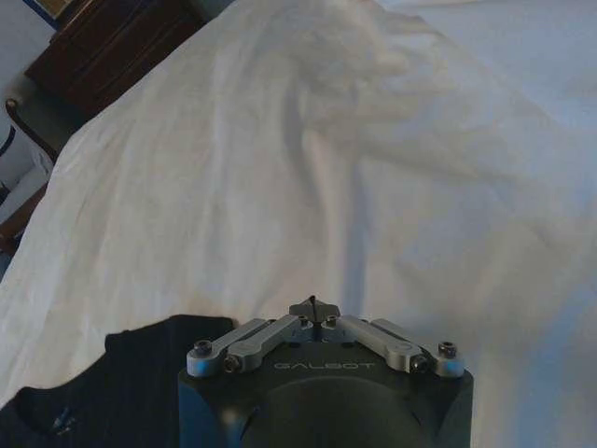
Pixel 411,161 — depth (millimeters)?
339

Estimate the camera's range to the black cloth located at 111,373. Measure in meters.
0.398

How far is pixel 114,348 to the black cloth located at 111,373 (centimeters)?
3.0

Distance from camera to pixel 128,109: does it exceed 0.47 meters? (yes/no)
Yes

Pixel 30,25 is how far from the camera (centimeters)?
261.2

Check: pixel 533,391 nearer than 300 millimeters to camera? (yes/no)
Yes

